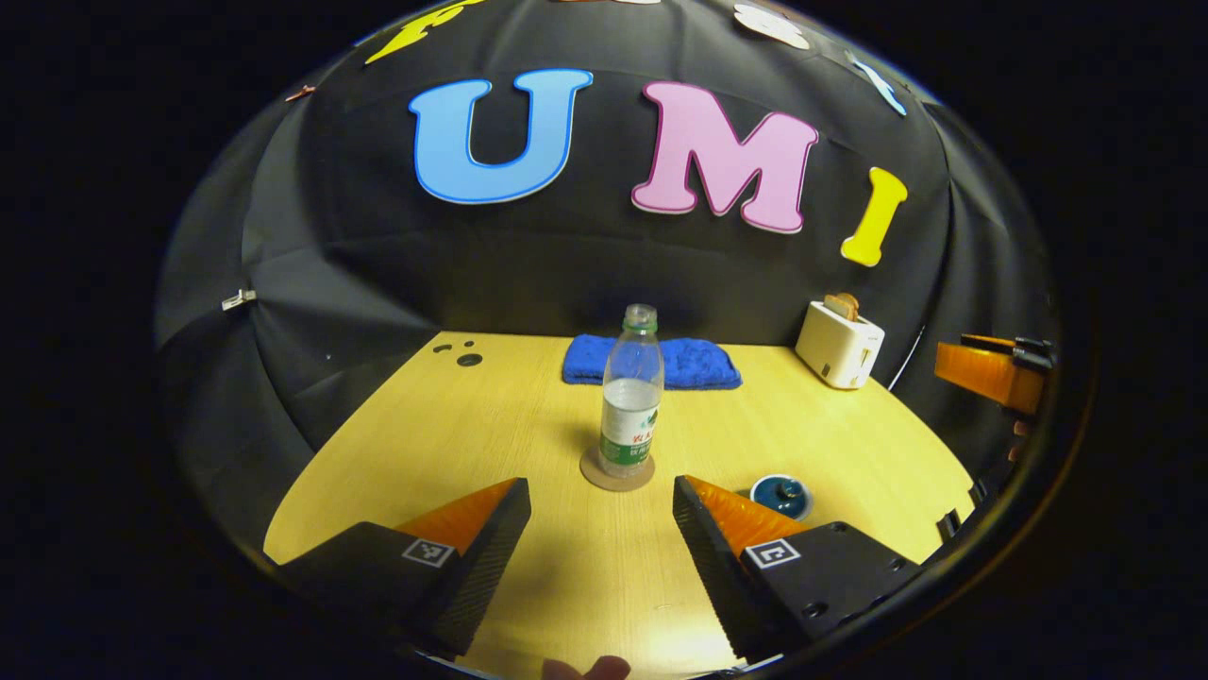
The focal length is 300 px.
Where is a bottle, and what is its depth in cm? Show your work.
Location: (635, 357)
Opposite edges: (603, 387), (660, 394)
Apparent size = sqrt((660 - 603)^2 + (394 - 387)^2) = 57 px
Actual size ≈ 5.5 cm
Depth = focal length * actual size / apparent size = 300 * 5.5 / 57 = 28.9 cm
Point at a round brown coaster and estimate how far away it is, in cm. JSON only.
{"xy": [610, 483], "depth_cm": 32.9}
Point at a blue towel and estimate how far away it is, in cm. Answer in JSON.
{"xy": [698, 366], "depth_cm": 55.7}
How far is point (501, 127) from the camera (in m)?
0.343
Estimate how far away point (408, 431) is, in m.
0.368
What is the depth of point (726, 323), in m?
0.640
